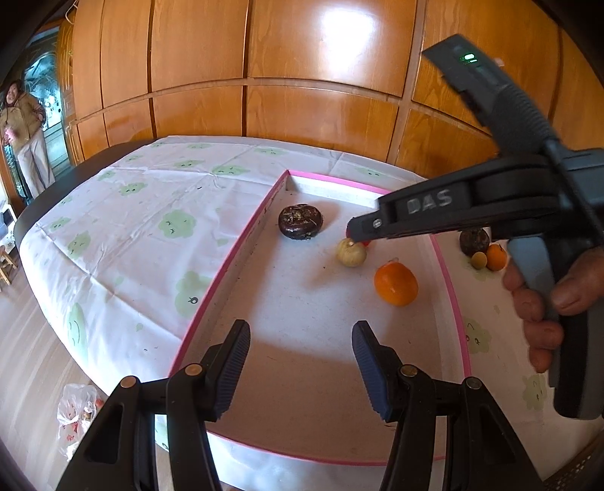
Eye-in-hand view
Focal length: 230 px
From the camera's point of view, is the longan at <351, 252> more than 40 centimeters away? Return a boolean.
False
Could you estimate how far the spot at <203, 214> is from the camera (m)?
About 0.268 meters.
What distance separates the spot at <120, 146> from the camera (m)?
About 0.559 meters.
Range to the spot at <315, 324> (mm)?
About 172 millimeters.
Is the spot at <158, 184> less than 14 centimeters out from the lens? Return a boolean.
False
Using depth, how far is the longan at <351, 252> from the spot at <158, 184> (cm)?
About 33.5 centimeters.
